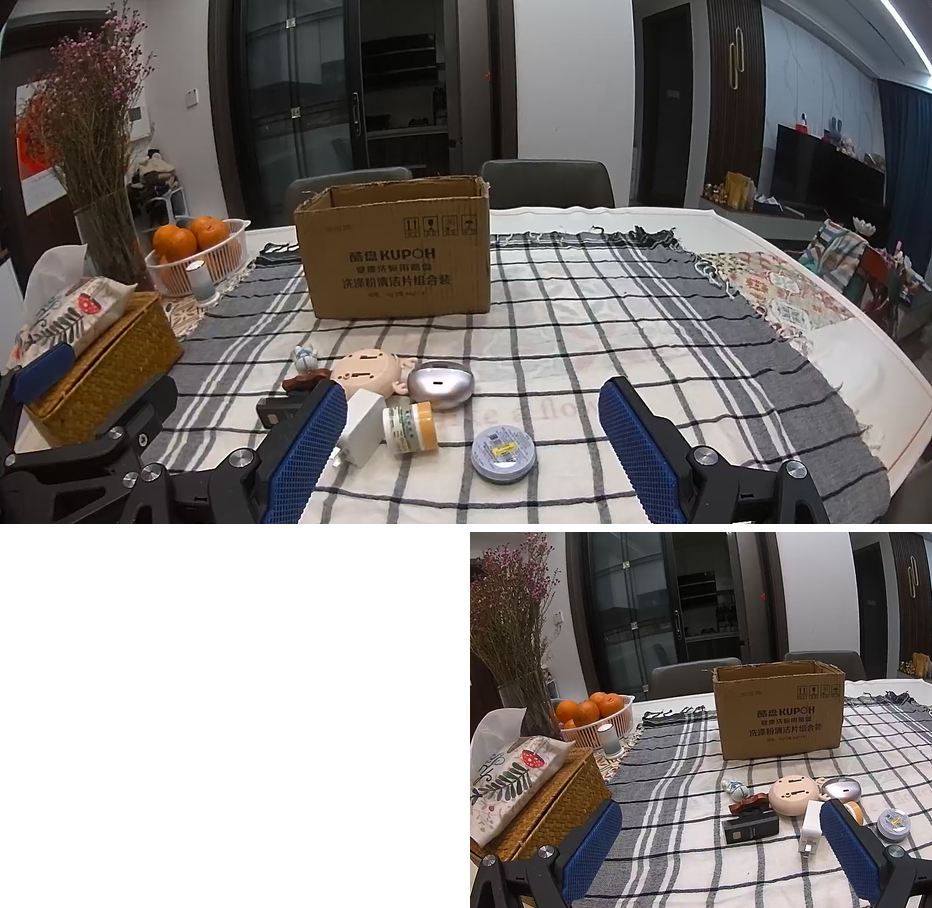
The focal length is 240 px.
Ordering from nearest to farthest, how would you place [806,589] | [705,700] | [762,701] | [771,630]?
[762,701]
[705,700]
[806,589]
[771,630]

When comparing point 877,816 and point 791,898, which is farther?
point 877,816

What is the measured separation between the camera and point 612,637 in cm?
173.2

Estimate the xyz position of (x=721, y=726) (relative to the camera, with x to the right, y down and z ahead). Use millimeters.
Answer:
(36, 10, 411)

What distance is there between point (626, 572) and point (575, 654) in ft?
2.424

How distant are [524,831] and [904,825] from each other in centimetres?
45.7

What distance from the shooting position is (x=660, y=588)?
1.557 meters

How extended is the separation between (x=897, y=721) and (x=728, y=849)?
1.741 ft

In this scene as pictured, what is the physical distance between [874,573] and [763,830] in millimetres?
3608

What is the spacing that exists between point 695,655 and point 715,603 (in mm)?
918

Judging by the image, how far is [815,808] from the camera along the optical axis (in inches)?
9.55

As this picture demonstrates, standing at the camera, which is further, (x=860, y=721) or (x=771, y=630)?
(x=771, y=630)

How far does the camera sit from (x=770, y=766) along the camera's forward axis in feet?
1.340

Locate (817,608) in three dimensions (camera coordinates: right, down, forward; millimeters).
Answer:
(792, -798, 1415)

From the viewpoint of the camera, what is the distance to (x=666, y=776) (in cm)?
43.2

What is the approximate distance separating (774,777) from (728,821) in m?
0.138

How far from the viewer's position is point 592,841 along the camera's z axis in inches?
3.17

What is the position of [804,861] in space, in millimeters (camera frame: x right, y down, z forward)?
(116, 161, 222)

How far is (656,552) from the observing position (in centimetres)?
144.5

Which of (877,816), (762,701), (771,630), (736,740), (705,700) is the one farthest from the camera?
(771,630)

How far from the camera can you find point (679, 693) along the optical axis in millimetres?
909

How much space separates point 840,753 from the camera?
398mm

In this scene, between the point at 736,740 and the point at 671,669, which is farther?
the point at 671,669
